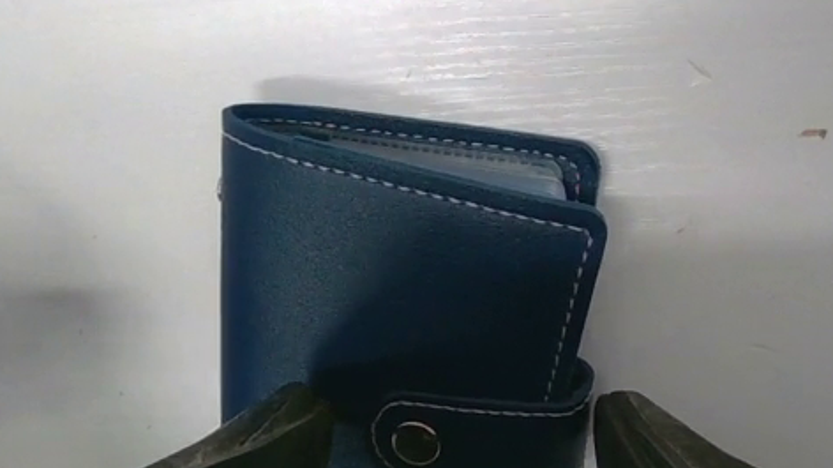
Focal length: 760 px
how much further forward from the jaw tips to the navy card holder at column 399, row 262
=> 1.4 centimetres
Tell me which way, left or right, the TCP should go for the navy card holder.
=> left
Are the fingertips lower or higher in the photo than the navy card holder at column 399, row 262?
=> lower
